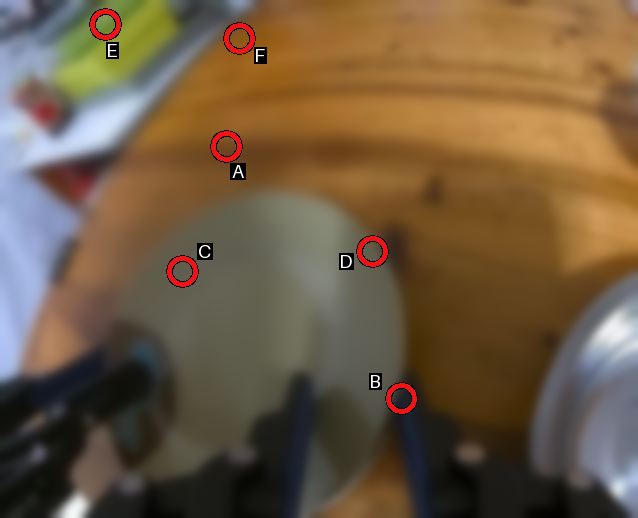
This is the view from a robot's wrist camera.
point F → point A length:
9 in
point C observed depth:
7 in
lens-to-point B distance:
4 in
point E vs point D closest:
point D
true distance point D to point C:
4 in
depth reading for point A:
11 in
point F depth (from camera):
16 in
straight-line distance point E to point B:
24 in
